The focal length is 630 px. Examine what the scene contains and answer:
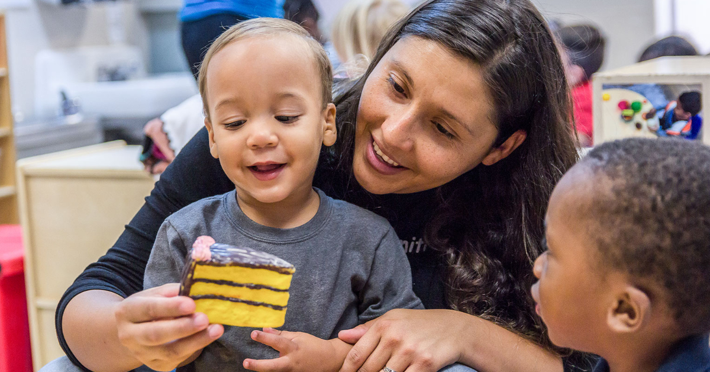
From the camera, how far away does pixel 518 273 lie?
138cm

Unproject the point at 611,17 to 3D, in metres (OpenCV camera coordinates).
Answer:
(2.52, -1.65, 6.19)

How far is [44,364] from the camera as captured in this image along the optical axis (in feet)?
7.87

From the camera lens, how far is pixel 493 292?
134 cm

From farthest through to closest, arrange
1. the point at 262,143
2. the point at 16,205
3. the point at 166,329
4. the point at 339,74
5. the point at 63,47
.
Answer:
1. the point at 63,47
2. the point at 16,205
3. the point at 339,74
4. the point at 262,143
5. the point at 166,329

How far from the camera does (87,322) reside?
1124 millimetres

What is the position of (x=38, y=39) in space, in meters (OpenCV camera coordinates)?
(-2.33, -1.08, 4.64)

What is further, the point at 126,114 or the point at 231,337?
the point at 126,114

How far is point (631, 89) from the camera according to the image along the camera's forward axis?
1.94m

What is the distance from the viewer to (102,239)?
93.7 inches

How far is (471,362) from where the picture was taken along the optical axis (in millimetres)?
1190

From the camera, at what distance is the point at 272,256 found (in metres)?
0.97

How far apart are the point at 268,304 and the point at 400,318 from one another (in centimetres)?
28

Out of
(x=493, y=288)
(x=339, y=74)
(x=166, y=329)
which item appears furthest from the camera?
(x=339, y=74)

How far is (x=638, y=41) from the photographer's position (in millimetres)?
6191

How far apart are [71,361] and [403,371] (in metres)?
0.63

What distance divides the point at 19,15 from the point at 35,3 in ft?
0.59

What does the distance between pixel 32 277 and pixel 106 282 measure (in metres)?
1.39

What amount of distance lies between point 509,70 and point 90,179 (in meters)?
1.71

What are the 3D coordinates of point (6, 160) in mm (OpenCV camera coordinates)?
(-2222, -160, 4016)

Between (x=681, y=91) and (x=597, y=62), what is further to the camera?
(x=597, y=62)

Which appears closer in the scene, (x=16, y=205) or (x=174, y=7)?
(x=16, y=205)

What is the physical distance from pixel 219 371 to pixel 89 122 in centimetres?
363
